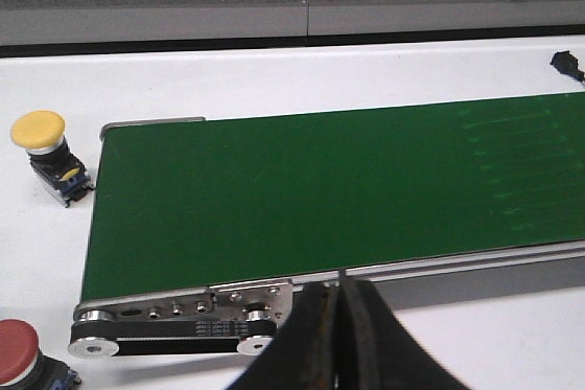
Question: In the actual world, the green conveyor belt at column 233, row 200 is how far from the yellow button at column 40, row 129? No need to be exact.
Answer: 6 in.

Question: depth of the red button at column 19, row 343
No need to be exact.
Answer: 11 in.

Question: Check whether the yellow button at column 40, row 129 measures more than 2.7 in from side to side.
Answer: No.

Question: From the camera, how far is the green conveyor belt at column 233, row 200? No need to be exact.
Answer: 14 in.

